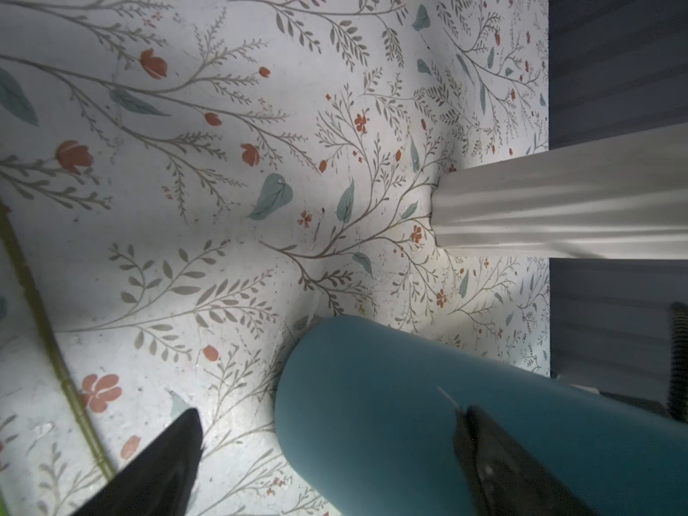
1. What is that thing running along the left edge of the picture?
It is a thin green stick that looks like a plant stem.
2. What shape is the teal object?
Roughly cylindrical, with rounded edges
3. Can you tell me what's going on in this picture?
A gripper is over a surface with a leafy, floral print, where a teal rounded object, a pale ribbed object and a thin green stick can be seen.
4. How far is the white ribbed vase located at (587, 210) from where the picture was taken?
20.1cm
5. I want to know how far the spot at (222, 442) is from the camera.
15.7cm
